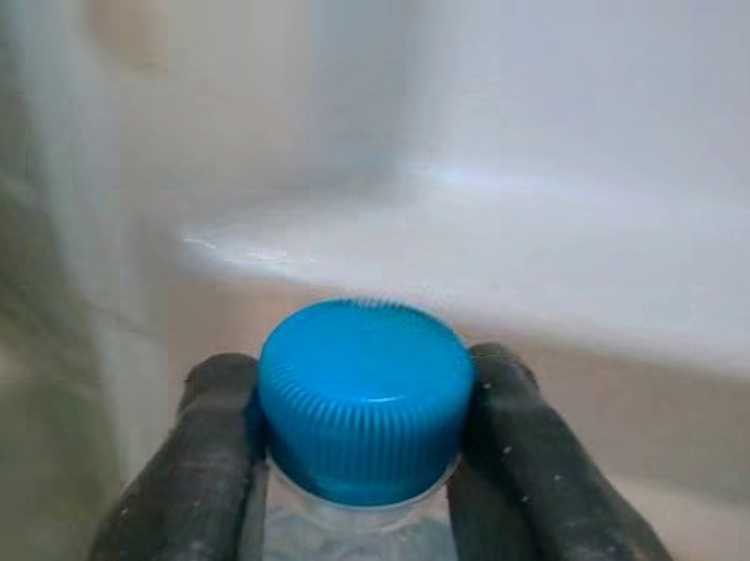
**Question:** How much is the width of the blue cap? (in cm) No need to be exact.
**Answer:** 3 cm

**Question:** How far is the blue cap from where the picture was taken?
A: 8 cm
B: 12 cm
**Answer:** A: 8 cm

